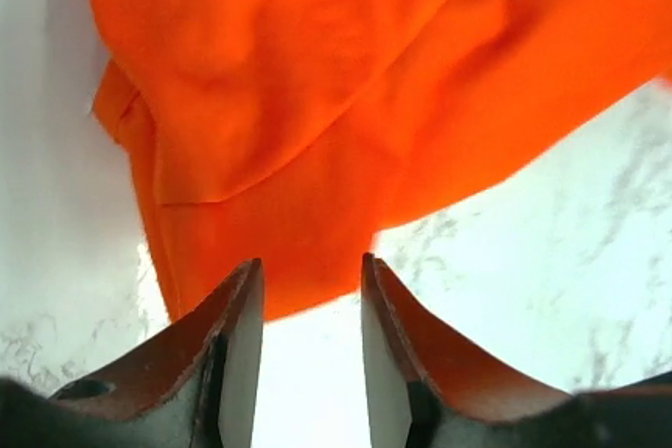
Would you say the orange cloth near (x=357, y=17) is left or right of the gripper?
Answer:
Right.
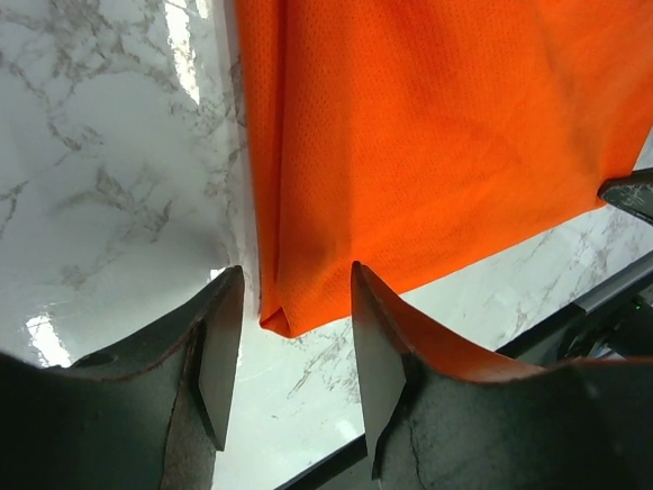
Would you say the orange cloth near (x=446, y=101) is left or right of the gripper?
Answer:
Right.
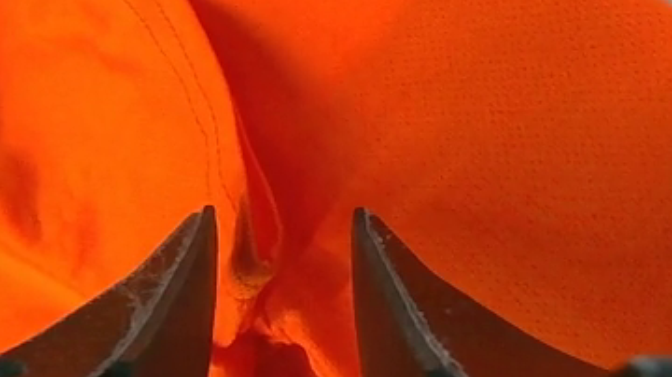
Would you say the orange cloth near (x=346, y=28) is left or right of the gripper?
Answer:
Right.
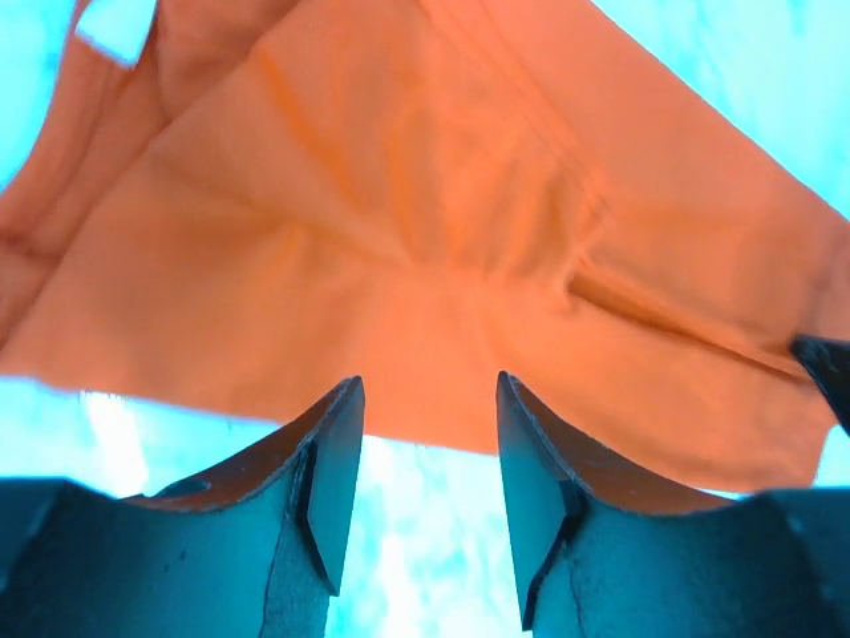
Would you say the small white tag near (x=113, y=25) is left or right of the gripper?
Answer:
Left.
